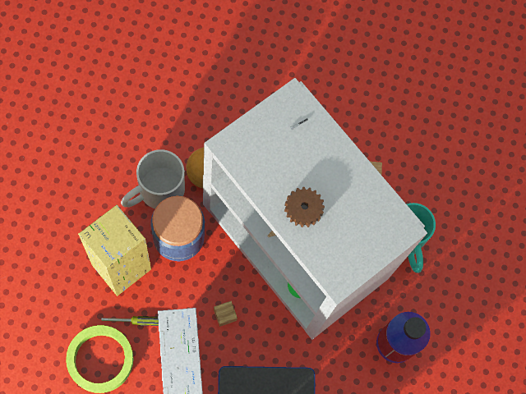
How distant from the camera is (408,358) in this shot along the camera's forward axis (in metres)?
1.541

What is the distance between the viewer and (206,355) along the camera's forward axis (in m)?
1.567

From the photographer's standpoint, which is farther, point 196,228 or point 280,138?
point 196,228

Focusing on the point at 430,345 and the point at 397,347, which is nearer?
the point at 397,347

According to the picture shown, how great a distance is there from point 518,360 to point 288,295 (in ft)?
1.230

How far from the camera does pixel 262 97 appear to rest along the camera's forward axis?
169.6 cm

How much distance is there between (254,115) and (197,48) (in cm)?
38.2

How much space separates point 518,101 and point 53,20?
79.5 centimetres

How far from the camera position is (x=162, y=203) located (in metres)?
1.524

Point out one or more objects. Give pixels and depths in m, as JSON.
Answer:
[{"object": "cube", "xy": [225, 313], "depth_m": 1.559}, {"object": "jar", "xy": [177, 228], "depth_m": 1.514}]

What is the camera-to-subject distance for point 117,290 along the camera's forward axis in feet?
5.096

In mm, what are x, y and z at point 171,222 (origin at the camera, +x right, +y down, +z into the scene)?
(-136, 37, 1516)

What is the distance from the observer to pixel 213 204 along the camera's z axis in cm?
160.4

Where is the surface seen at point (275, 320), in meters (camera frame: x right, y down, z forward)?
(0.020, 0.193, 1.590)

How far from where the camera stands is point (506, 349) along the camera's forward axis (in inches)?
62.97

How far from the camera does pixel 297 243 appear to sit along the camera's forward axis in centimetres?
132.6

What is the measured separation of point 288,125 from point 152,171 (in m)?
0.348

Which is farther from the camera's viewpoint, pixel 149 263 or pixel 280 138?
pixel 149 263
